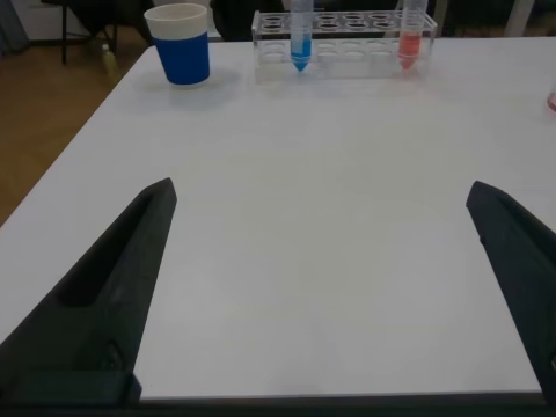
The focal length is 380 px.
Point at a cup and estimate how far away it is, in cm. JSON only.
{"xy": [176, 21], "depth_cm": 43.8}
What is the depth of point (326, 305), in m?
0.26
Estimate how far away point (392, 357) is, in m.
0.23
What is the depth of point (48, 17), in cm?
266.8
